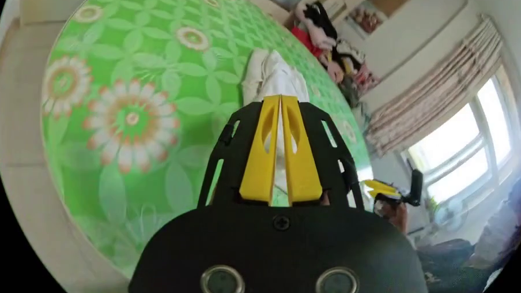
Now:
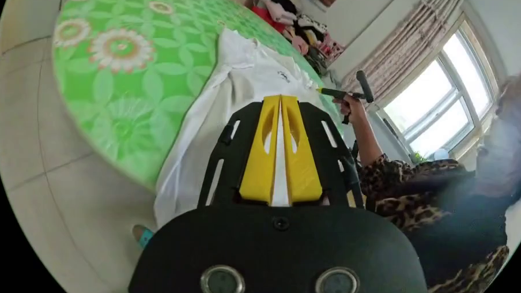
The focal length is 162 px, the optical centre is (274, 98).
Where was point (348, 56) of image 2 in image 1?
[383, 90]
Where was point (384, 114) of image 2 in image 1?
[408, 155]
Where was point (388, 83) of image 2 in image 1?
[418, 125]
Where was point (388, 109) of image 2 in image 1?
[412, 150]
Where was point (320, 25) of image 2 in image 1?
[358, 53]
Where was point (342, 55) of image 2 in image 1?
[377, 88]
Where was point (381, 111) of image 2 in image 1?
[406, 151]
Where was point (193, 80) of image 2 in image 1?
hidden
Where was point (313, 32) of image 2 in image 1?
[351, 60]
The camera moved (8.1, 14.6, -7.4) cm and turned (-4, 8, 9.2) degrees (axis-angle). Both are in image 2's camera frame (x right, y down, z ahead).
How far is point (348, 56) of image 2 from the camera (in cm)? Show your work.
Same point in image 1: (383, 90)
Lens distortion: too large to triangulate
Depth by eye ≈ 223.4 cm
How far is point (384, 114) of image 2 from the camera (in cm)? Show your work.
Same point in image 1: (408, 155)
Lens distortion: too large to triangulate
Depth by eye ≈ 229.2 cm
